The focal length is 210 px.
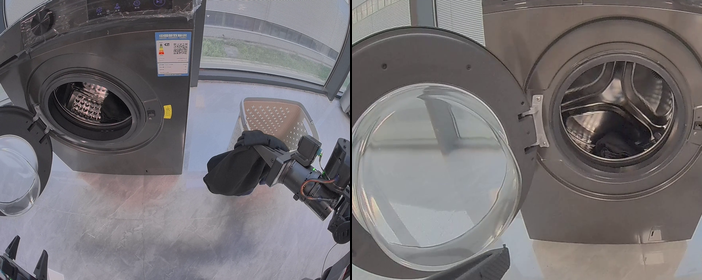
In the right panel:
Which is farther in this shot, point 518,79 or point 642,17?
point 518,79

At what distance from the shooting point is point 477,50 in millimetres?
345

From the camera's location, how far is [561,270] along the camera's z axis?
59.8 centimetres

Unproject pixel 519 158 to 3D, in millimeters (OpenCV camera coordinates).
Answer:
(-17, 40, 457)

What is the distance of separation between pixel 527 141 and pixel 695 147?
408mm

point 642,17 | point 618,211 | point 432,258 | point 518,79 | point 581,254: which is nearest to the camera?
point 642,17

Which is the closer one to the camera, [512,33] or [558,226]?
[512,33]

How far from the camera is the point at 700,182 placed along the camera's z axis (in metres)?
0.415

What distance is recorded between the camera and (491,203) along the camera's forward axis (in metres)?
0.427

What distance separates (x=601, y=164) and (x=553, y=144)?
15.8 cm

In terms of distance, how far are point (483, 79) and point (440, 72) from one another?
0.240 feet

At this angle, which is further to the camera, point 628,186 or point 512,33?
point 628,186

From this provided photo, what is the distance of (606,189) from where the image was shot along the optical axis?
0.523 m

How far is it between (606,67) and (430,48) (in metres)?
0.532

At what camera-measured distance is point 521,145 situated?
1.481 feet

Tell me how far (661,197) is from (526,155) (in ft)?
1.273

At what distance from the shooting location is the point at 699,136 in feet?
1.222

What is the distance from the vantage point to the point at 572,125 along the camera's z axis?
2.498 ft

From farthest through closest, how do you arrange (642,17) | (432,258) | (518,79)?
(518,79)
(432,258)
(642,17)

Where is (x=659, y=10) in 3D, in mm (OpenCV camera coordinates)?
(230, -256, 294)

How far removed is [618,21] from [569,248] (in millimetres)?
702

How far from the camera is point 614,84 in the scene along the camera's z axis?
2.128 feet

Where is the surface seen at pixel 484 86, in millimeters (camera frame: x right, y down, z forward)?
(-76, -92, 370)
